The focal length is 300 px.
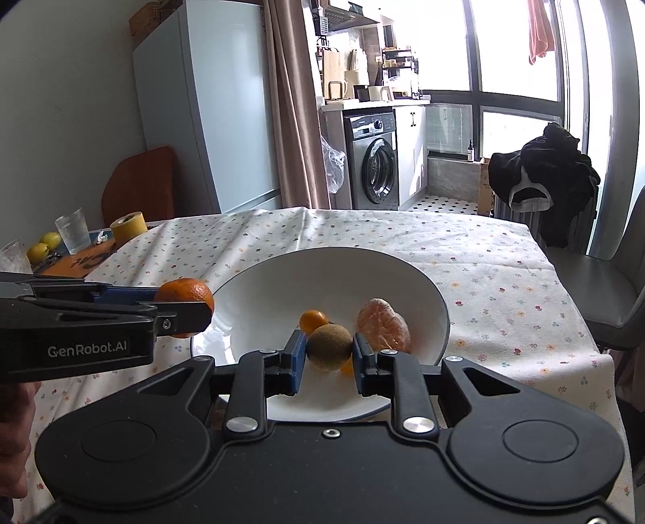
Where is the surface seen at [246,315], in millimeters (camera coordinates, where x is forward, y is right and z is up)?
(276, -80, -48)

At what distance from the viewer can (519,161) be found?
3.023 ft

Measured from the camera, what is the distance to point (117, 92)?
953 millimetres

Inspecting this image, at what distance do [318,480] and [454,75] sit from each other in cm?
296.5

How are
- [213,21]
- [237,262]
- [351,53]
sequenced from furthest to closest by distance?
[351,53] > [213,21] > [237,262]

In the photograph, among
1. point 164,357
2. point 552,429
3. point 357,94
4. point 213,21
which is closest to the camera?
point 552,429

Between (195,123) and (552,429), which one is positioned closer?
(552,429)

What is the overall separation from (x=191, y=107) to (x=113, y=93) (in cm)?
56.5

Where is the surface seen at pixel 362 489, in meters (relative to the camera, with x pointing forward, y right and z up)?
(0.040, 0.005, -0.037)

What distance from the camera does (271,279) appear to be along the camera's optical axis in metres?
0.305

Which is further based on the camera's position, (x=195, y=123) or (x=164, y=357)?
(x=195, y=123)

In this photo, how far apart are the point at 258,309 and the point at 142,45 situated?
1374 millimetres

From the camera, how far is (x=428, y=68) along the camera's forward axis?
226.2cm

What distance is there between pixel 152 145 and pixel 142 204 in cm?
32.2

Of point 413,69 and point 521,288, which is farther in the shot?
point 413,69

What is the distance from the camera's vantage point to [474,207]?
2.385 m

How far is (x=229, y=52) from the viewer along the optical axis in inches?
34.47

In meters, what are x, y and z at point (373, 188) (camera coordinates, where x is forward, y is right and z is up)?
(1.857, 0.268, 0.487)

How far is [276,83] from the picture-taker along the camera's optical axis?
106.7cm

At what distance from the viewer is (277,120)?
44.94 inches

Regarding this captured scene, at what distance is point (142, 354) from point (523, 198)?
46.35 inches

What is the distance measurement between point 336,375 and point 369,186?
1728mm

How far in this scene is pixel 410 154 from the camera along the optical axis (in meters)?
2.266
